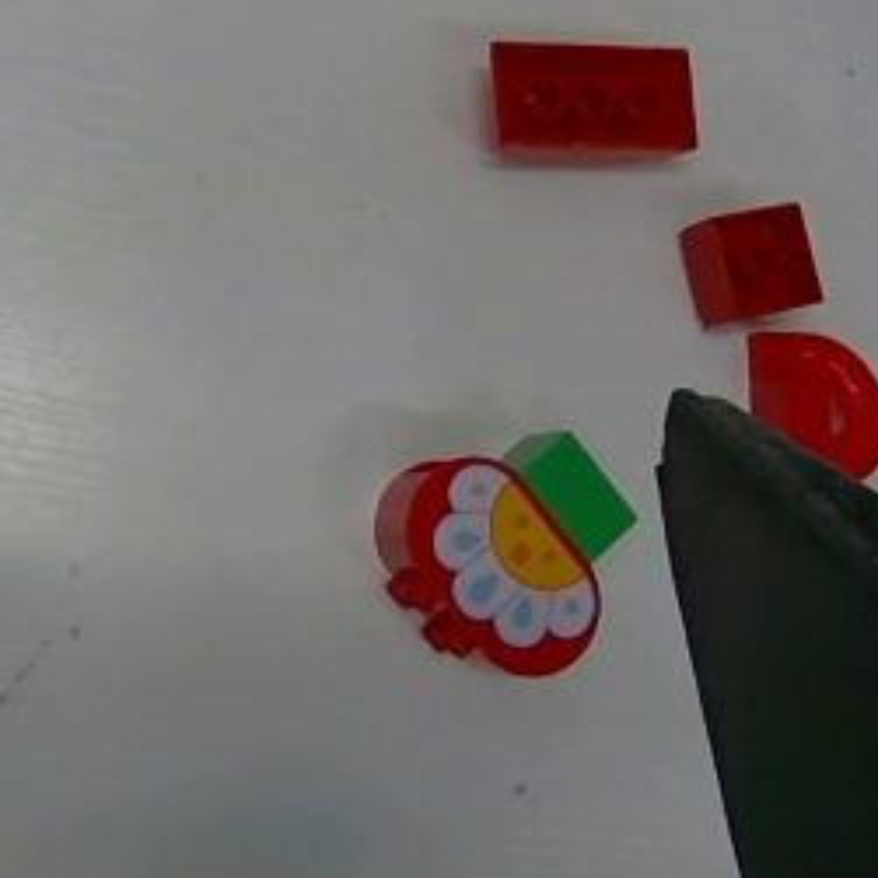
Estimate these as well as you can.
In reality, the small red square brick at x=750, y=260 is 37 millimeters wide.
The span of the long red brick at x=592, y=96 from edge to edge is 36 millimeters.
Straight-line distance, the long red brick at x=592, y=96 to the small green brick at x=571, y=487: 118 millimeters.
